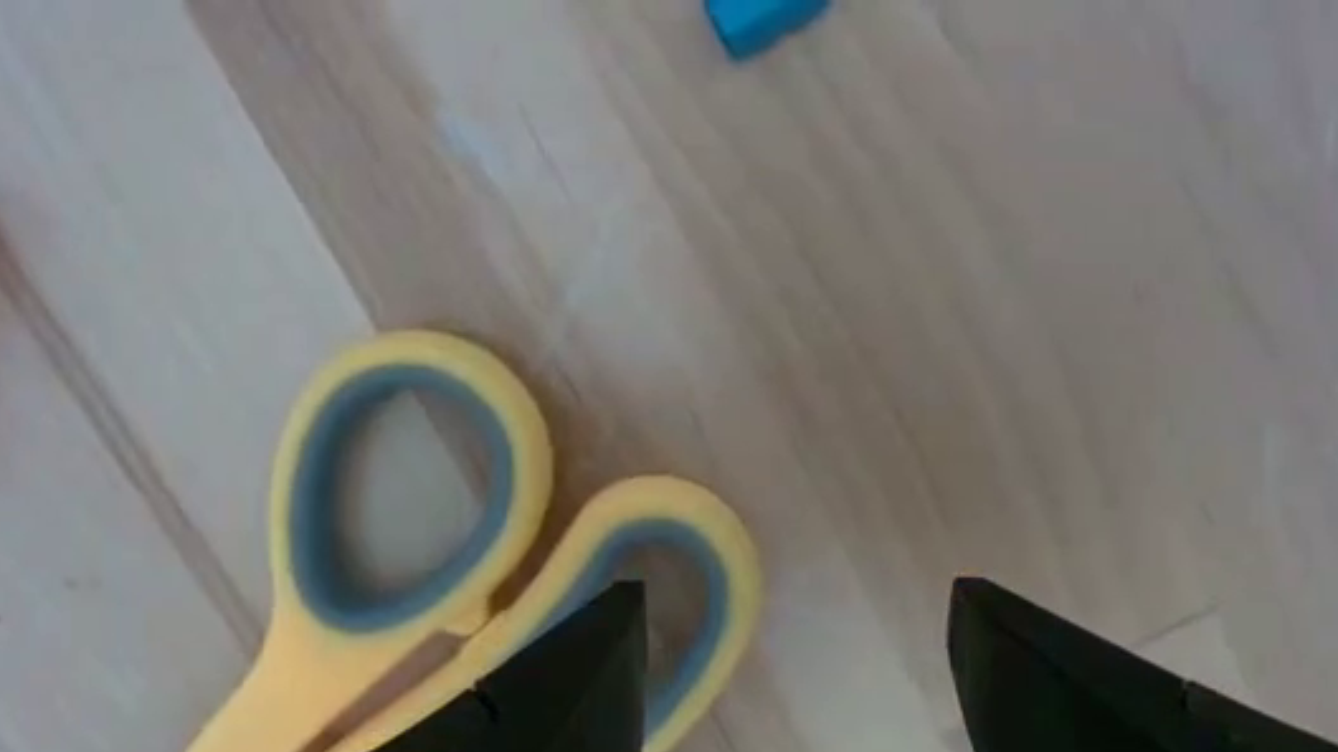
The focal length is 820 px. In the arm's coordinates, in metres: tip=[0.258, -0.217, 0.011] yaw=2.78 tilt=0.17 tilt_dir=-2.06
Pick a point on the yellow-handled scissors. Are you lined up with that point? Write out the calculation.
Yellow-handled scissors: pixel (345, 634)
Where the gripper would land: (776, 557)
Error right in the image: about -0.068 m
Error up in the image: about -0.010 m
Image right, in the arm's axes = (cos(yaw), sin(yaw)) = (cos(2.78), sin(2.78)) = (-0.935, 0.354)
Image up, in the arm's axes = (-sin(yaw), cos(yaw)) = (-0.354, -0.935)
Move = error right * image right + error up * image up = -0.068 * (-0.935, 0.354) + (-0.010) * (-0.354, -0.935) = (0.067, -0.015) m
New position = tip + move = (0.258, -0.217) + (0.067, -0.015) = (0.325, -0.232) m
Distance to move = sqrt(0.067^2 + (-0.015)^2) = 0.069 m
Lined up (within 0.02 m)? 0.069 >= 0.02, so no
